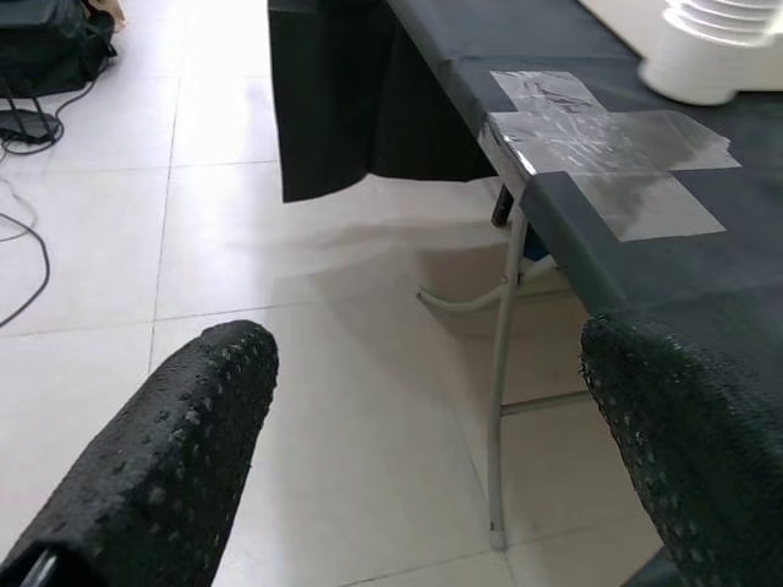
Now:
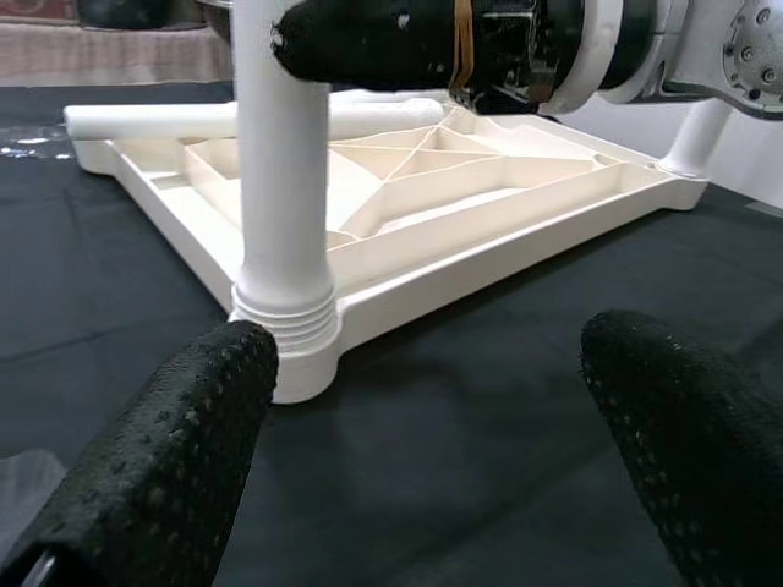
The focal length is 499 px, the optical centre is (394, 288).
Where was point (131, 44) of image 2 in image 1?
out of view
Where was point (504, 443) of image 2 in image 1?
out of view
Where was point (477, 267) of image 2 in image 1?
out of view
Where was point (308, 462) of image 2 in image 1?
out of view
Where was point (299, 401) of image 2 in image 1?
out of view
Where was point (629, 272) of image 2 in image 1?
out of view
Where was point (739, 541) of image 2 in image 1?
on the gripper
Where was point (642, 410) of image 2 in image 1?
on the gripper
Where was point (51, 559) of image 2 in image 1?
on the gripper
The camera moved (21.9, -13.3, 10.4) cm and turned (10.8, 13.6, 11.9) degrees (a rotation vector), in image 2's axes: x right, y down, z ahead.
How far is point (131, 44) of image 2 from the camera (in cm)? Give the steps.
In image 1: out of view, so can't triangulate
Depth ≈ 98.3 cm
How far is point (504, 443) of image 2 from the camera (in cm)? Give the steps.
In image 1: out of view, so can't triangulate
Depth ≈ 23.1 cm
